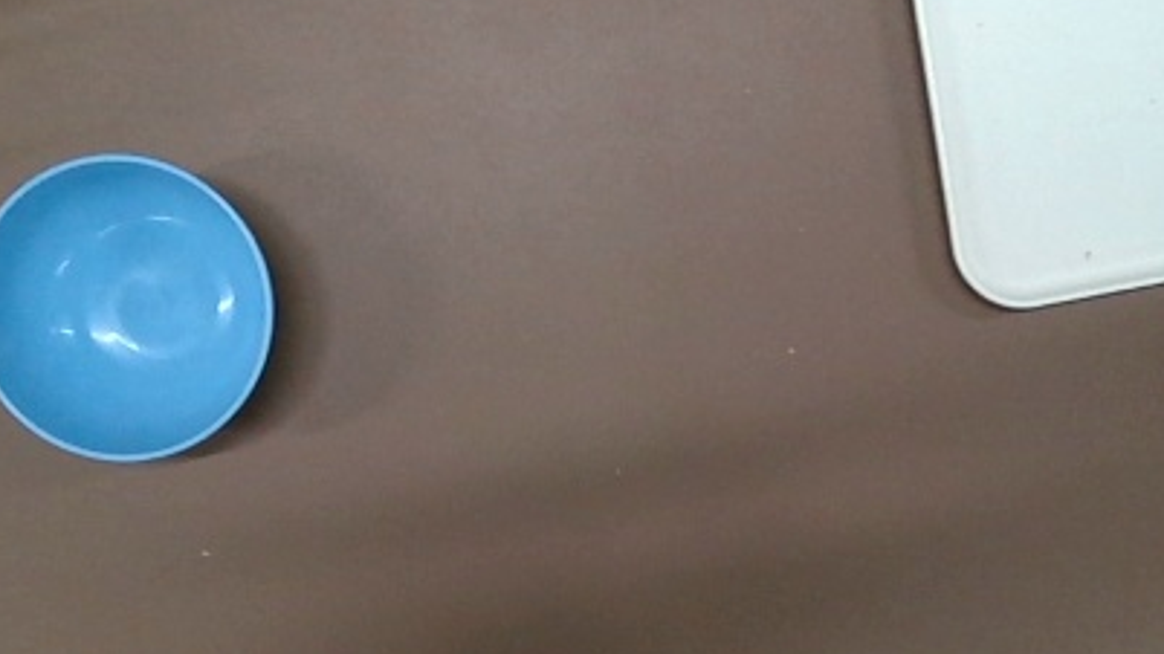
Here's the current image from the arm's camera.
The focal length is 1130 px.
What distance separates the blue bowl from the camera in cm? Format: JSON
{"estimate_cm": 52.3}
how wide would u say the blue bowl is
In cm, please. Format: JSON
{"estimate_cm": 13.4}
